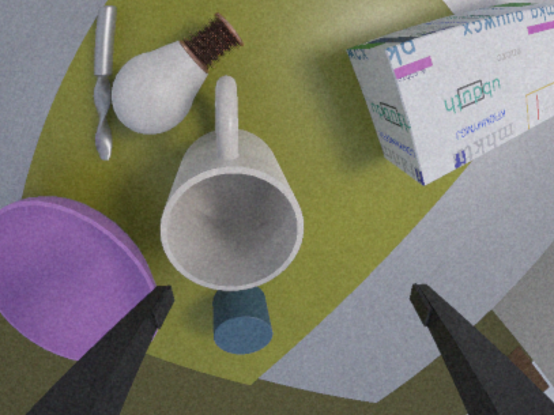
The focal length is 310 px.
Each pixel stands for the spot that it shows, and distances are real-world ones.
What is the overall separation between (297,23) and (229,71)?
5.3 cm

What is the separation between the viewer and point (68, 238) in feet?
0.676

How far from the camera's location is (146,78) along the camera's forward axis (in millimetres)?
134

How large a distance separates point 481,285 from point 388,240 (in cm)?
18.8

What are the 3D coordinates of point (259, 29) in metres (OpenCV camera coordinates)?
(-0.012, -0.111, 0.171)

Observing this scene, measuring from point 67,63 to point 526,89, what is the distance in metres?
0.305

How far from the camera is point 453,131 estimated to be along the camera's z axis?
0.530 feet

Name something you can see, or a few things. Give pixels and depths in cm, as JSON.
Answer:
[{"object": "box", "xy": [463, 83], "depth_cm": 14.8}, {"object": "bowl", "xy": [60, 272], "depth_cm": 21.8}, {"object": "bulb", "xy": [169, 78], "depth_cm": 13.9}, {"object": "mug", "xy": [230, 208], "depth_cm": 22.0}, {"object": "cylinder", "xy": [241, 320], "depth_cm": 22.1}]

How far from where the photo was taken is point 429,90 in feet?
0.486

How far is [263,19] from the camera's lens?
16.8 cm

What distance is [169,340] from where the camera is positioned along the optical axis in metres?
0.277

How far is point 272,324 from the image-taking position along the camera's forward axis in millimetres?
288

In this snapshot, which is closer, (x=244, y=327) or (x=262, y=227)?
(x=262, y=227)

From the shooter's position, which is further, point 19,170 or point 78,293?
point 78,293

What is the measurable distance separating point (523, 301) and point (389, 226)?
1834mm

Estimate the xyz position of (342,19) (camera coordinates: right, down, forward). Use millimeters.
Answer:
(40, -123, 174)

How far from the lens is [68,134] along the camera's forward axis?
17.7 centimetres
